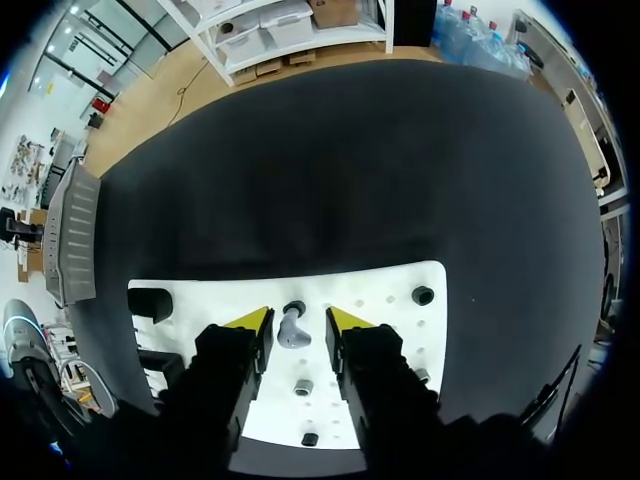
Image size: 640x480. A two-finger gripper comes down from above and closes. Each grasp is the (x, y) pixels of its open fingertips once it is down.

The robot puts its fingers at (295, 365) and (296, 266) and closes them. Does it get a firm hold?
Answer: Yes

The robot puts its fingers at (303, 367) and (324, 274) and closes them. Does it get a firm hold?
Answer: Yes

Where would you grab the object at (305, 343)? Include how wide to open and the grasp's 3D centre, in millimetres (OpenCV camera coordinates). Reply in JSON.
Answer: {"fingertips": [[277, 334], [321, 304]], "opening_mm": 35, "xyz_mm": [-5, 53, 121]}

